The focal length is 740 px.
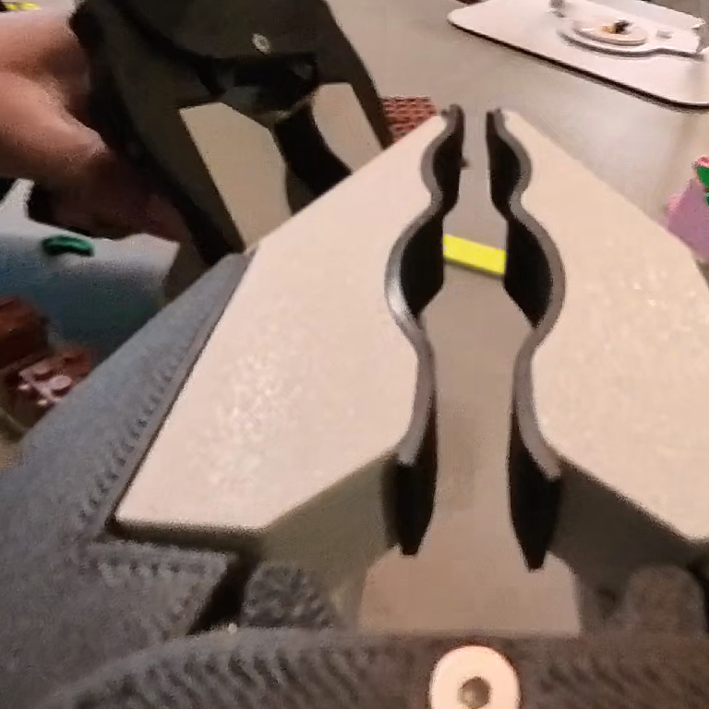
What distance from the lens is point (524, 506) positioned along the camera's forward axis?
0.264 feet

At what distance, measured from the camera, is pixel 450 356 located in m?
0.269

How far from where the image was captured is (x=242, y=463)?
0.076 meters

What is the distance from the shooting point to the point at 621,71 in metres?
0.476

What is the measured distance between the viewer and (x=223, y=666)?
0.060m

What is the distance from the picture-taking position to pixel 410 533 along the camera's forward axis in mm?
83

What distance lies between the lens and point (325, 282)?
0.093m
